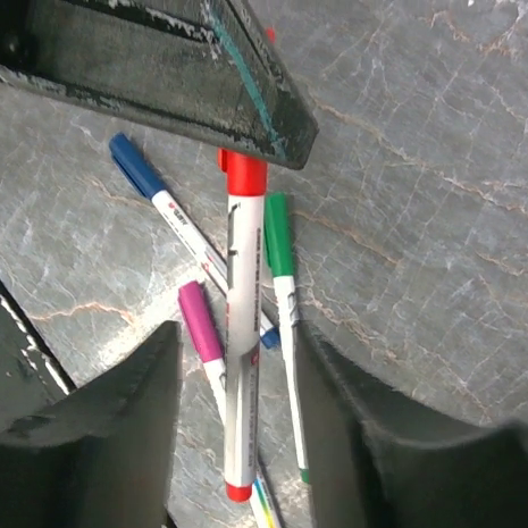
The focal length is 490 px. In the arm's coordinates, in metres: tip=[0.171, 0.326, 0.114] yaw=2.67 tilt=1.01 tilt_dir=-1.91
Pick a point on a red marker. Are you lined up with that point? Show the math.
Red marker: pixel (242, 329)
Spot straight below the gripper: (239, 330)
Error right in the image ≈ 0.002 m
Error up in the image ≈ 0.000 m
Image right, in the arm's axes = (cos(yaw), sin(yaw)) = (cos(2.67), sin(2.67)) = (-0.891, 0.454)
Image up, in the arm's axes = (-sin(yaw), cos(yaw)) = (-0.454, -0.891)
Move = error right × image right + error up × image up = 0.002 × (-0.891, 0.454) + 0.000 × (-0.454, -0.891) = (-0.002, 0.001) m
Target = tip + move = (0.171, 0.326) + (-0.002, 0.001) = (0.169, 0.327) m
Distance to move = √((-0.002)² + 0.001²) = 0.002 m
Lined up (within 0.02 m)? 0.002 < 0.02, so yes
